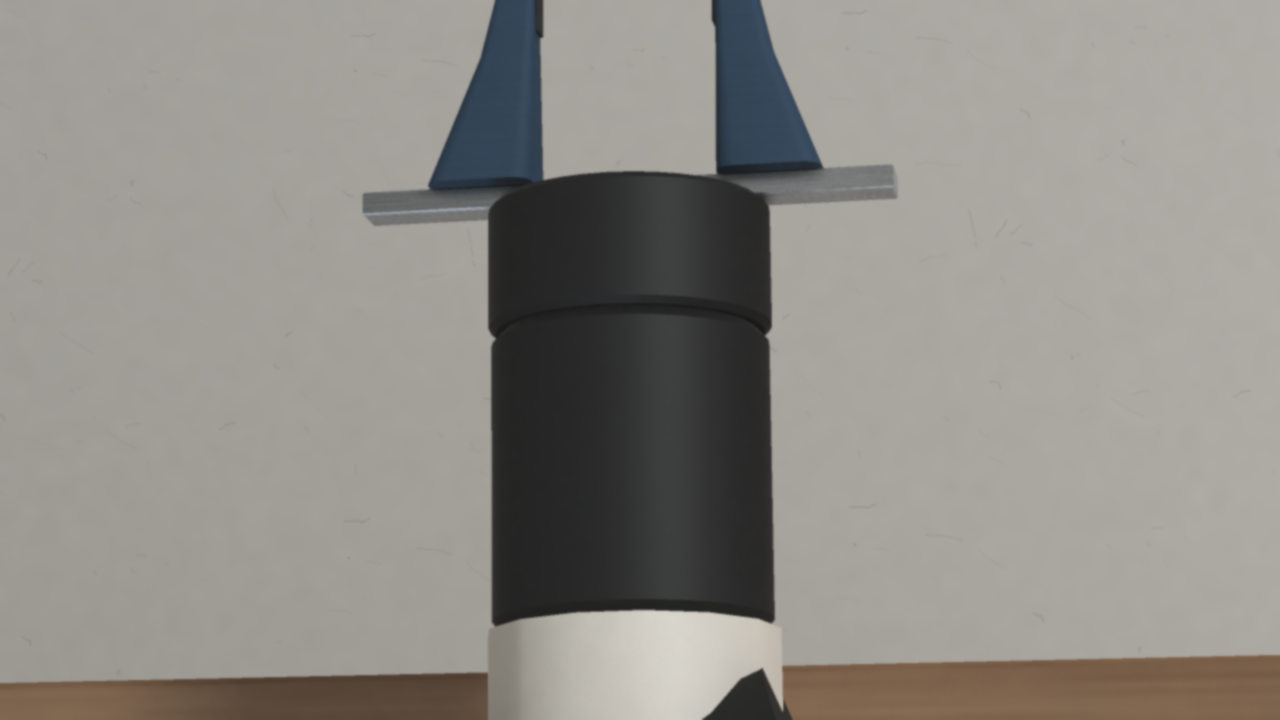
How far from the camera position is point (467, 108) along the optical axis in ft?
3.048

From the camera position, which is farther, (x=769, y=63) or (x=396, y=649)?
(x=396, y=649)

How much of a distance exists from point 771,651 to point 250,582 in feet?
3.033

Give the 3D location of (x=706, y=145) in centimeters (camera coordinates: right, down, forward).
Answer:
(3.2, -10.5, 180.0)

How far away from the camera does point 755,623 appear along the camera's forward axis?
2.893 ft

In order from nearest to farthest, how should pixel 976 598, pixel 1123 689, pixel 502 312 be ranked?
pixel 502 312 < pixel 1123 689 < pixel 976 598

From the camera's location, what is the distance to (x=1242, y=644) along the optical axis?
1.712 meters

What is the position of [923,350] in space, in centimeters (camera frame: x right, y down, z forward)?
(13.5, -0.5, 176.3)

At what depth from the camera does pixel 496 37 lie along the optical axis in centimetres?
93.5

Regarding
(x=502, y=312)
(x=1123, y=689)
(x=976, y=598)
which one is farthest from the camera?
(x=976, y=598)

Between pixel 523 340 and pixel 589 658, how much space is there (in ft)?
0.268

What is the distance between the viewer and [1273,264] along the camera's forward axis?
174.8cm

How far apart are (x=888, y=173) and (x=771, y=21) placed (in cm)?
90.5

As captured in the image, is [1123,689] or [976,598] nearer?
[1123,689]

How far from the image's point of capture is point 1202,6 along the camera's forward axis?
5.838 feet

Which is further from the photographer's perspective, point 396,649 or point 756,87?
point 396,649

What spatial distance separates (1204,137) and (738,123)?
2.907 ft

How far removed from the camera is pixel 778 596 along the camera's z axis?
1.748 metres

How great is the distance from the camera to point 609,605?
87.1 cm

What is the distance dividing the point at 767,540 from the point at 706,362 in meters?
0.047

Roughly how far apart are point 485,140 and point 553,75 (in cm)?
89.8

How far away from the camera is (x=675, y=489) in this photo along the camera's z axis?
87.7cm

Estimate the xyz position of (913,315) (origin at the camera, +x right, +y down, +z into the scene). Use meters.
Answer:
(0.131, -0.021, 1.768)
